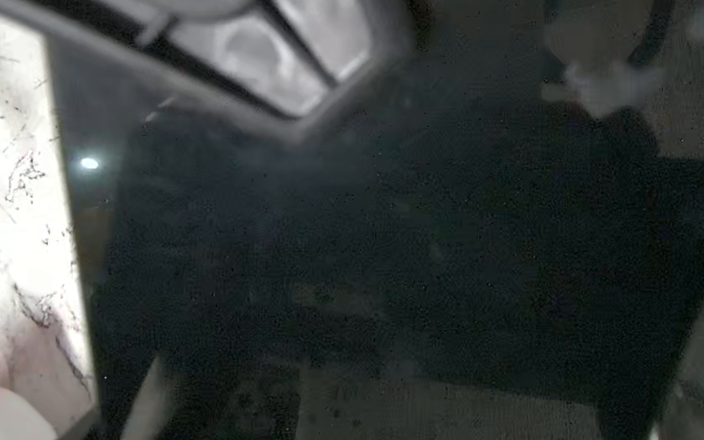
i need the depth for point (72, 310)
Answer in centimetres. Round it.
36
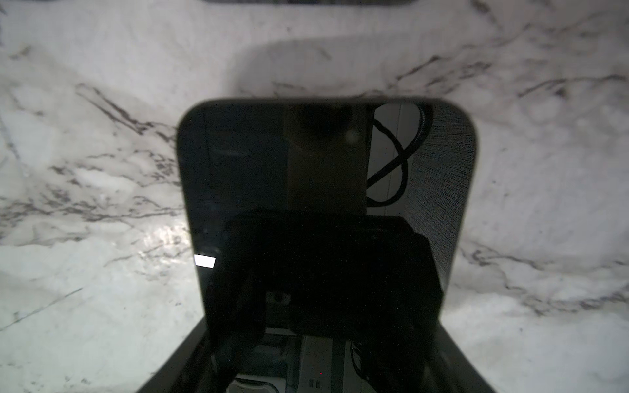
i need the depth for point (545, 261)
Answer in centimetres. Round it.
9
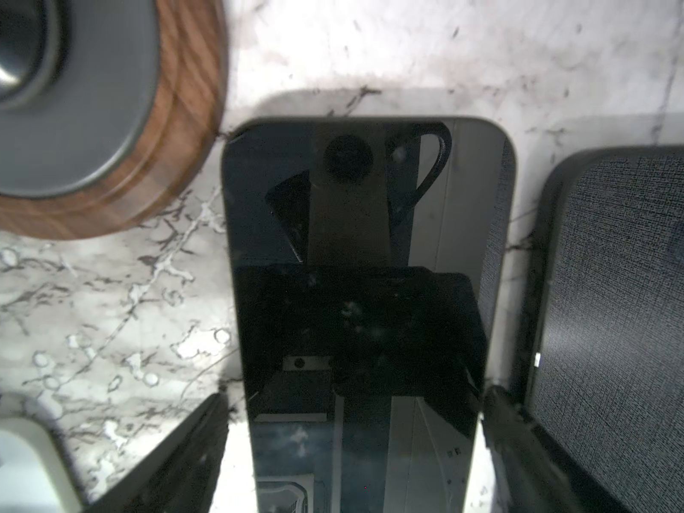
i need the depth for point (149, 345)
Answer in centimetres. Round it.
9
